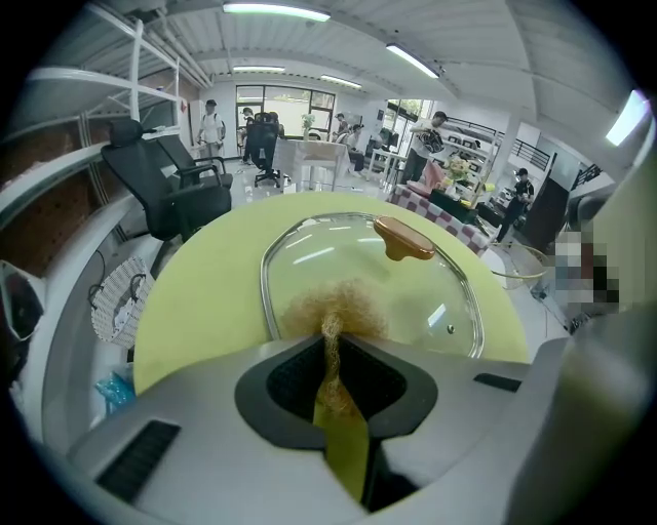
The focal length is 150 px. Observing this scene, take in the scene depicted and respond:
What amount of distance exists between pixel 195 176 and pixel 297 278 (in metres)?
1.450

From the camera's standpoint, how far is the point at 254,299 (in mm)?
148

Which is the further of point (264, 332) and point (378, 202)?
point (378, 202)

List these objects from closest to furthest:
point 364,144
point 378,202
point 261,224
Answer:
point 261,224
point 378,202
point 364,144

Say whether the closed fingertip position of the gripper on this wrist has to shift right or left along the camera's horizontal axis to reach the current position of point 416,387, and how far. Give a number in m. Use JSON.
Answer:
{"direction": "right", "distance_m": 0.026}

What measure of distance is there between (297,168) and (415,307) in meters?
1.711

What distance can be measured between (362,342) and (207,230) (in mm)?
273

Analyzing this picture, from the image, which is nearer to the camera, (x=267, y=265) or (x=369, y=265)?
(x=267, y=265)

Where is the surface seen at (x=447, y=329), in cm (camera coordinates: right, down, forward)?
(14.3, 8.7, 15.2)

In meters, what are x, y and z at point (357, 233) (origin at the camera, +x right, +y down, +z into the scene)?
(0.050, -0.044, 0.266)

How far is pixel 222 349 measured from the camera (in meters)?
0.107

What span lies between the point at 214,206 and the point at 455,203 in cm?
140.8

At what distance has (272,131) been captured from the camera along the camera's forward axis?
6.064 feet

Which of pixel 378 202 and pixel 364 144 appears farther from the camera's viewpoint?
pixel 364 144

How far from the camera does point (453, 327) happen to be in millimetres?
154

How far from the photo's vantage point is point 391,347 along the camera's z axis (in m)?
0.079

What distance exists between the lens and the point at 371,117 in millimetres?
4180

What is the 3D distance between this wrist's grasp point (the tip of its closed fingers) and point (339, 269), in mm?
98

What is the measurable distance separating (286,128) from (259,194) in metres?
3.498

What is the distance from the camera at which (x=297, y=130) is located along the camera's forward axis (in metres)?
4.051

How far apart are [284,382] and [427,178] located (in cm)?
189.6

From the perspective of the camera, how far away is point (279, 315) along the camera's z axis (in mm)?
143

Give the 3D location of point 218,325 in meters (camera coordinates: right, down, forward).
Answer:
(-0.104, 0.064, 0.121)

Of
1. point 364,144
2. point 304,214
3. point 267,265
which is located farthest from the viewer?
point 364,144

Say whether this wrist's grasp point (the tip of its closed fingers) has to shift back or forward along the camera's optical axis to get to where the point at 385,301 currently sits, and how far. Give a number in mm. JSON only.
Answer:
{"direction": "forward", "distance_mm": 62}

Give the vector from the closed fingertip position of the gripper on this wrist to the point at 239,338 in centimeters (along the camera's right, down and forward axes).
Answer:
(-8.7, 1.8, 0.8)

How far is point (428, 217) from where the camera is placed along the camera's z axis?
75.9 cm
